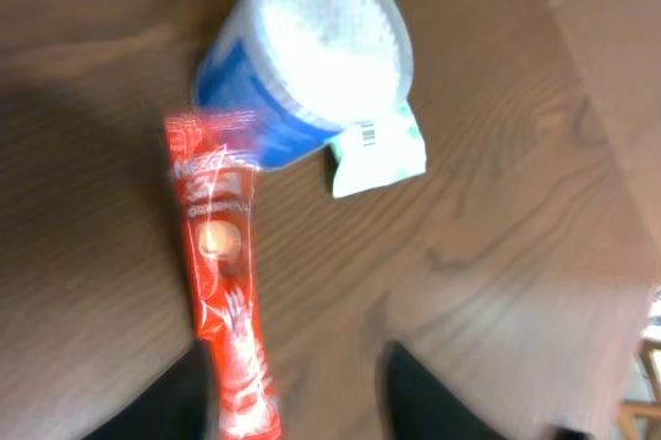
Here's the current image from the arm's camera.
If this photo is mirrored horizontally, which side of the red stick packet at (211, 146) will the green packet at (378, 148) be on, right or left? left
If the green packet at (378, 148) is the target, is a rightward correction in the camera view the wrong move? no
If pixel size alone were used to judge real size, would that method underestimate or overestimate the green packet at (378, 148) relative to the red stick packet at (211, 146)? underestimate
